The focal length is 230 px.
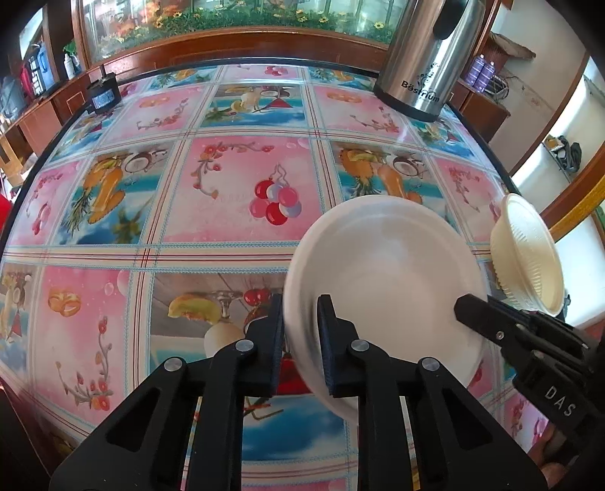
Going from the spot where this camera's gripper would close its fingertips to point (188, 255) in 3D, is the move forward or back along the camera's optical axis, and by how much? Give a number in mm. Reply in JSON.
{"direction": "forward", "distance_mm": 20}

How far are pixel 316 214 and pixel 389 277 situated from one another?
0.240 ft

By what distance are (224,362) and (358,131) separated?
268 millimetres

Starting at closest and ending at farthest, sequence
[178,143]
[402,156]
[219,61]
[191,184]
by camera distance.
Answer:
[191,184] → [178,143] → [402,156] → [219,61]

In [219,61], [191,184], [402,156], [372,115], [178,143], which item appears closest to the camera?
[191,184]

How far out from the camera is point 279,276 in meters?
0.152

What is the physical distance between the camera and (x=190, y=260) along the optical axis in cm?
14.9

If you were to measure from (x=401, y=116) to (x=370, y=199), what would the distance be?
0.262m

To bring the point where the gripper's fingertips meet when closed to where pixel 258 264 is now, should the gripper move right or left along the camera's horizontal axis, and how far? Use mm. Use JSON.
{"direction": "left", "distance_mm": 28}

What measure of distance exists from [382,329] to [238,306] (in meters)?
0.093

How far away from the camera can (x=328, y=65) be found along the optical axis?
0.348m

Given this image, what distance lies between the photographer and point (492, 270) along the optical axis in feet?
0.592

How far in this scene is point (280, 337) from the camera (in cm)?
8.5

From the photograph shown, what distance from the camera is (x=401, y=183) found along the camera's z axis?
214 millimetres

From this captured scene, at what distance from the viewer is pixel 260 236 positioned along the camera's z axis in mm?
165

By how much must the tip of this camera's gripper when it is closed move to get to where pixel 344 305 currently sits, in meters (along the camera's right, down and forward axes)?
(0.027, 0.001, 0.007)

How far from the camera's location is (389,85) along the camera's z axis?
27.9cm

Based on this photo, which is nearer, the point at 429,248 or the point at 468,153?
the point at 429,248

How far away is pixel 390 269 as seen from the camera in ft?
0.481

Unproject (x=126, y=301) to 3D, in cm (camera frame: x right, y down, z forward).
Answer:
(-12.1, 3.8, 12.7)

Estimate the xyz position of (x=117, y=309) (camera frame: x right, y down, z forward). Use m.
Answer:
(-0.128, 0.044, 0.123)

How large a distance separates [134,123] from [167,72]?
0.190 m

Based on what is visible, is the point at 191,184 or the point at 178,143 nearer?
the point at 191,184

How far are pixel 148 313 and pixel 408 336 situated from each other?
17.2 cm

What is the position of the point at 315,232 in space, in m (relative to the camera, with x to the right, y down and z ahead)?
(0.008, -0.008, 0.119)

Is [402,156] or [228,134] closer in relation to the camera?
[228,134]

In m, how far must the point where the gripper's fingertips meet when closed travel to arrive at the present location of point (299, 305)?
0.031
